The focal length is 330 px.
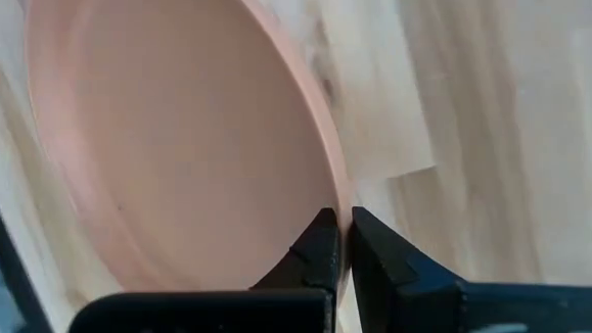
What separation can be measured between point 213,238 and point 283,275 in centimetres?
9.6

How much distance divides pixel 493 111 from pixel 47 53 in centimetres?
23.9

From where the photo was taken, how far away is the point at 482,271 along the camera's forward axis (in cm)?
21.3

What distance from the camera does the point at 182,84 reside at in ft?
0.456

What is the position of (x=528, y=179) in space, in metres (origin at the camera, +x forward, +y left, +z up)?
(0.198, -0.145, -0.008)

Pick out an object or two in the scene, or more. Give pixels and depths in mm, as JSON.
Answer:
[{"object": "salmon-brown plate", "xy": [183, 135], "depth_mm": 148}]

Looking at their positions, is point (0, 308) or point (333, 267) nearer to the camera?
point (333, 267)

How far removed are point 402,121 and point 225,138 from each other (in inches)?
4.62

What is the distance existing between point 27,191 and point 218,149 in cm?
20.4

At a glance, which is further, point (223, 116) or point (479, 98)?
point (479, 98)

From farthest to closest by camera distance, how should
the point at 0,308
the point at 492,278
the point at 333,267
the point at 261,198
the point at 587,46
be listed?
the point at 0,308 → the point at 492,278 → the point at 587,46 → the point at 261,198 → the point at 333,267

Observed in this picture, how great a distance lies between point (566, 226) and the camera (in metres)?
0.199

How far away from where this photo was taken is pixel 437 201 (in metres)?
0.209

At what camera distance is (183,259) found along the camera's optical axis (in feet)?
0.536

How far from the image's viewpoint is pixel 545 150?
0.634 ft

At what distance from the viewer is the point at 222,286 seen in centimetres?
15.2

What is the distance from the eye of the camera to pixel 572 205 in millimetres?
197

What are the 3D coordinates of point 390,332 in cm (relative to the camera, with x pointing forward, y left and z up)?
(6.4, -1.8, -3.3)
